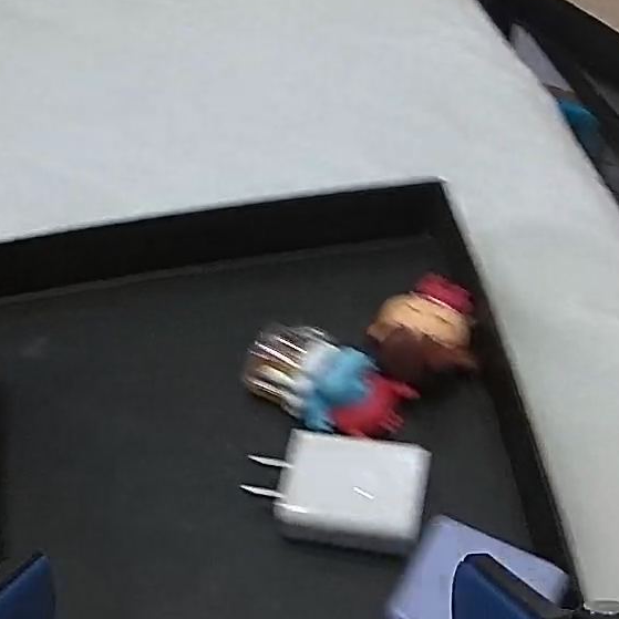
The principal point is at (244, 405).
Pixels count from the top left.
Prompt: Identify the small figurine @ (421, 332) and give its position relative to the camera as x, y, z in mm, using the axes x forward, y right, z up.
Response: (288, 59, 14)

